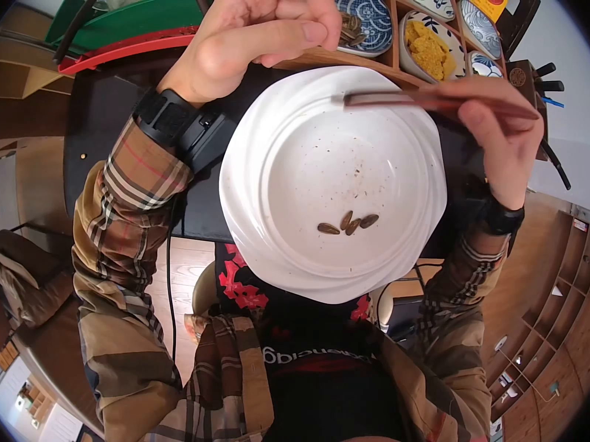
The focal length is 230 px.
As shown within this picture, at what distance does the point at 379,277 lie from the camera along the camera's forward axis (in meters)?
0.218

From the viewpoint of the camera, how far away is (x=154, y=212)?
0.171m

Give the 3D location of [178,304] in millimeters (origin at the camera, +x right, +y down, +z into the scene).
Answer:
(-621, 451, 1047)

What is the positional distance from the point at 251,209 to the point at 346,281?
0.373ft

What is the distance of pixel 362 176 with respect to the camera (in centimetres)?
22.0

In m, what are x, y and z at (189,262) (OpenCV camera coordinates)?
(-0.520, 0.206, 1.021)

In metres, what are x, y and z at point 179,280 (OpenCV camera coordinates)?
(-0.576, 0.301, 1.004)

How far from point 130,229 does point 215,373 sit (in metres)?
0.178

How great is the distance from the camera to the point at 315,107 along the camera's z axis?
0.162m

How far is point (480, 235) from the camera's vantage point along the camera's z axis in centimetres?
19.2

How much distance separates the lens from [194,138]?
0.522 ft

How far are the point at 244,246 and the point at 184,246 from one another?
0.962m

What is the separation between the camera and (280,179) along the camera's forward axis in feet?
0.685

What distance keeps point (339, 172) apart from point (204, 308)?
46.0cm

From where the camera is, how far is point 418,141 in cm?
18.2

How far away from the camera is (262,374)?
198mm
